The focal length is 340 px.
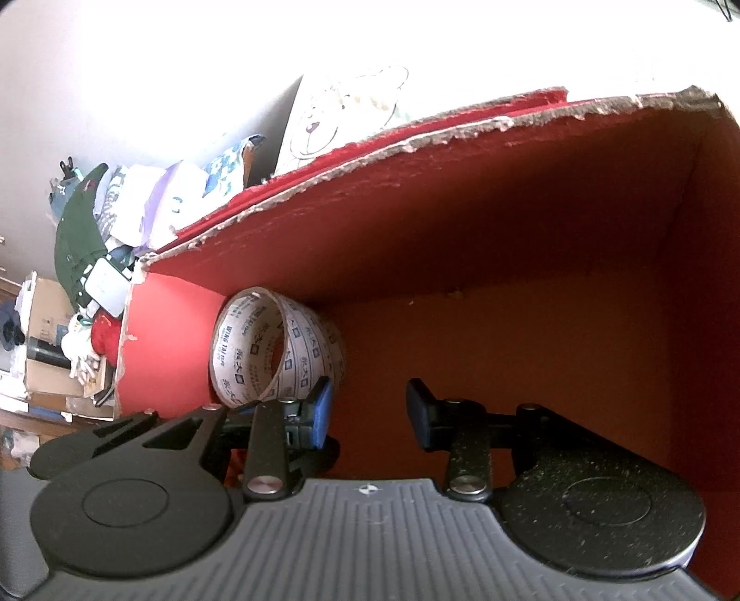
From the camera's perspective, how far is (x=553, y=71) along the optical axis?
0.201 meters

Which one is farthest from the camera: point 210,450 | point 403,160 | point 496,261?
point 496,261

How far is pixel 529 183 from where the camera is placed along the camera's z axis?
9.4 cm

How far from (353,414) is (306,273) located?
0.299ft

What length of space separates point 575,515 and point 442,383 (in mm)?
135

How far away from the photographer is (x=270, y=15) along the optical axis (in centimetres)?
30.1

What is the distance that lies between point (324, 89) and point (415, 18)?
0.152 m

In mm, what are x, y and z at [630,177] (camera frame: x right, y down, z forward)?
(81, -39, 80)

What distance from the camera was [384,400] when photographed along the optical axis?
19.6 centimetres

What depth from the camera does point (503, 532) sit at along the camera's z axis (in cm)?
4.4

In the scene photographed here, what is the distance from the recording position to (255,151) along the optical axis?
17.70 inches

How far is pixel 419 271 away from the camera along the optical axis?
16.7cm

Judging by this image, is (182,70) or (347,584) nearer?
(347,584)

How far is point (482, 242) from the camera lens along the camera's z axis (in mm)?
134

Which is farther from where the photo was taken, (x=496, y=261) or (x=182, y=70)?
(x=182, y=70)

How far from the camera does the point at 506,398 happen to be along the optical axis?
0.521 ft

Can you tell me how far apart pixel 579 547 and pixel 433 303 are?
0.533 feet

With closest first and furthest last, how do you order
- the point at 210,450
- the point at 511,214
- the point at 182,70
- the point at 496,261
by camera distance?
the point at 210,450 → the point at 511,214 → the point at 496,261 → the point at 182,70

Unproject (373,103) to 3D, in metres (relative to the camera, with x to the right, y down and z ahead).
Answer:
(0.002, -0.193, 0.292)

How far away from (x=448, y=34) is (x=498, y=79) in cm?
11.1

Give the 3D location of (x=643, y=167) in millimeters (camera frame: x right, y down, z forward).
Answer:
(82, -41, 74)

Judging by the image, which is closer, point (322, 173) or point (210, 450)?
point (210, 450)
